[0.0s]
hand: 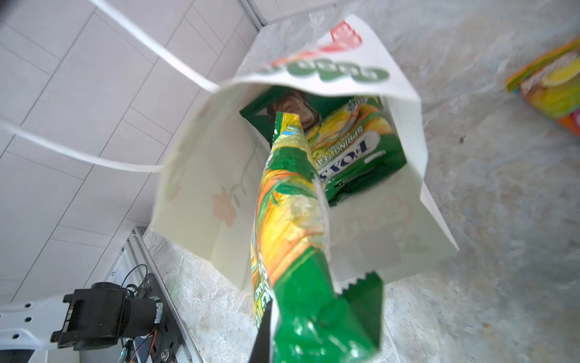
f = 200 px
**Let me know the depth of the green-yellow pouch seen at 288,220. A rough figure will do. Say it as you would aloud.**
eight centimetres

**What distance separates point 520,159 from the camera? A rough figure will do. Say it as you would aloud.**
twenty centimetres

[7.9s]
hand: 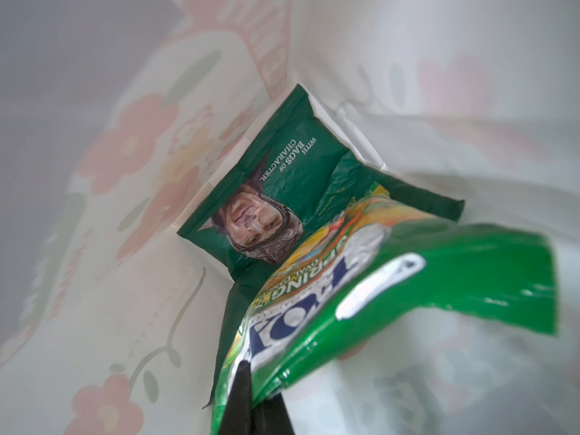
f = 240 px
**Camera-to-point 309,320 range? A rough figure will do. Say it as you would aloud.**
eight centimetres

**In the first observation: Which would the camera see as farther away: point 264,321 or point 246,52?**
point 246,52

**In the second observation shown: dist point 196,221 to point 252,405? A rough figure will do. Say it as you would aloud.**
twenty-one centimetres

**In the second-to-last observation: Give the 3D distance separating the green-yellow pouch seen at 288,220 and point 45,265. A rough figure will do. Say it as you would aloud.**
seventy-nine centimetres

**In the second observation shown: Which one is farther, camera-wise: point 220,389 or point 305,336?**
point 220,389

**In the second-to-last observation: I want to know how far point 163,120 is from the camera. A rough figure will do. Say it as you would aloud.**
sixty-one centimetres

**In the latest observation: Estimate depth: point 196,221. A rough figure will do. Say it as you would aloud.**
twenty-five centimetres

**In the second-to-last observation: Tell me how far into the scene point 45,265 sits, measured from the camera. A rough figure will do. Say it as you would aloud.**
fifty-four centimetres

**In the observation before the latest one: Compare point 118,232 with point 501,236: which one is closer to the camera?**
point 501,236

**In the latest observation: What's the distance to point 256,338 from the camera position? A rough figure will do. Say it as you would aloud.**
nine centimetres

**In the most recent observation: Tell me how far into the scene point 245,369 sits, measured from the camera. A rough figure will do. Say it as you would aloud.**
eight centimetres

